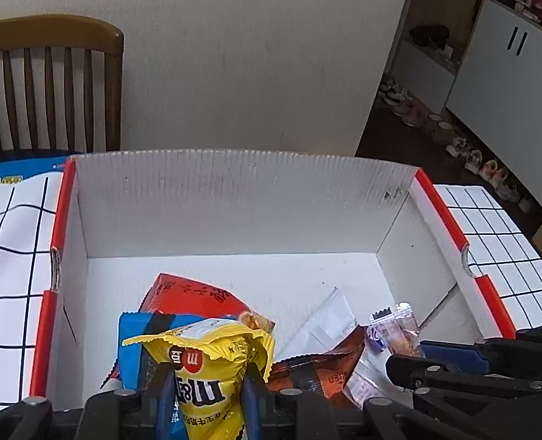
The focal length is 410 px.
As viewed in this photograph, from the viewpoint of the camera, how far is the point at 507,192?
82.22 inches

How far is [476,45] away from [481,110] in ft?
1.309

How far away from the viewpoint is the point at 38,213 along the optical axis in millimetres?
335

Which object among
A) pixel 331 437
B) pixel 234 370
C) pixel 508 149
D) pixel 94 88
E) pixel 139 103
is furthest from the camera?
pixel 508 149

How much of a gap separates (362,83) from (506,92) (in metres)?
1.328

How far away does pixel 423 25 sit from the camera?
8.455 feet

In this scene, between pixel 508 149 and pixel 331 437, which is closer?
pixel 331 437

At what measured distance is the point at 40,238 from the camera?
32.3 cm

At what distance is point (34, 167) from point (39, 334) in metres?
0.862

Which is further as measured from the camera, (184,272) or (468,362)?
(184,272)

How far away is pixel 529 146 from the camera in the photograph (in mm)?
1870

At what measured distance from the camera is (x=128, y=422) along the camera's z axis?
8.7 cm

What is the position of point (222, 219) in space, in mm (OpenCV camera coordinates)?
(-39, 0, 330)

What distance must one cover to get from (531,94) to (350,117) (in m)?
1.304

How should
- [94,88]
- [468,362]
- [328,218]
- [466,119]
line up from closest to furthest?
[468,362], [328,218], [94,88], [466,119]

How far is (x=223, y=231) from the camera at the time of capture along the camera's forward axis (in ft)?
1.112

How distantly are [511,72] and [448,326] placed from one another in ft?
7.264

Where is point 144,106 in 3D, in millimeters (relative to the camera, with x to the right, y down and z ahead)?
(-325, -310, 1030)

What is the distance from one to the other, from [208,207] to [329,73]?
0.956m

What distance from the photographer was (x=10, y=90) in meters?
0.826

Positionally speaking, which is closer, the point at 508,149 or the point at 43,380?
the point at 43,380

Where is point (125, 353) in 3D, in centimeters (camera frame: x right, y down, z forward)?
(-7.9, 7.2, 20.5)

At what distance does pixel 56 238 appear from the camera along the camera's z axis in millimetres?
204
